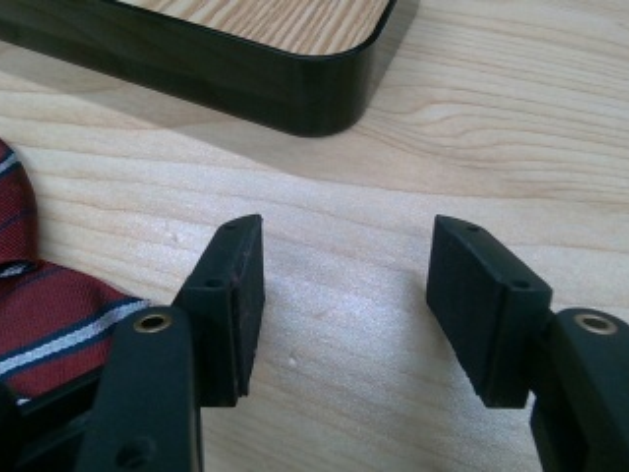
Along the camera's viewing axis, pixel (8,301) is 0.10 metres out.
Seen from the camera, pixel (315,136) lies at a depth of 0.14 metres.
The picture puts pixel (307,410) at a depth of 0.10 metres.
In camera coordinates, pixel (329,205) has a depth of 0.13 metres.
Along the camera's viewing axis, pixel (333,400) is 0.10 metres out.
